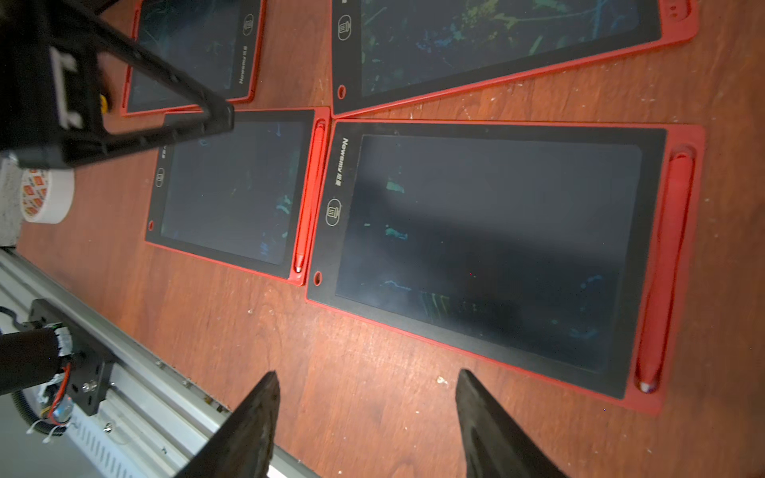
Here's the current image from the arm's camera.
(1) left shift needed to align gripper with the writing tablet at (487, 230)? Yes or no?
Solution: no
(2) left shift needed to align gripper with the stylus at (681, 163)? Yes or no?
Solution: no
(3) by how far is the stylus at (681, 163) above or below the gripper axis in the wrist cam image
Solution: up 2.2 inches
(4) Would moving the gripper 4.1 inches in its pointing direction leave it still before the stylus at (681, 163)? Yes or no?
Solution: no
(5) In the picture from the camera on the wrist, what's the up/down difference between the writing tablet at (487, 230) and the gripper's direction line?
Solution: up 0.5 inches
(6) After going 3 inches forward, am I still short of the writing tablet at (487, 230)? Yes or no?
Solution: yes
